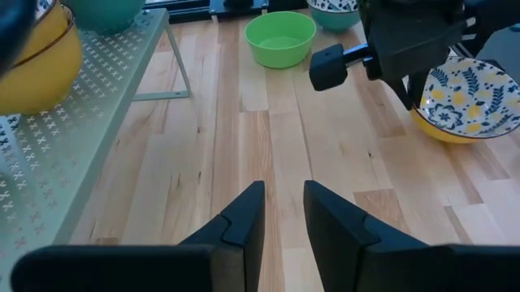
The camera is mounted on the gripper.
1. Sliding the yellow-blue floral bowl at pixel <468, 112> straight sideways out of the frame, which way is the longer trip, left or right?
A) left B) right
A) left
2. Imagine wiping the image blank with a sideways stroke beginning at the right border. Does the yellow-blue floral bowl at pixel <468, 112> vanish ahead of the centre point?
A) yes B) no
A) yes
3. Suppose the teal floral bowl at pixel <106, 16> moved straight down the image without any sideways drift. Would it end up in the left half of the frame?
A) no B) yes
B) yes
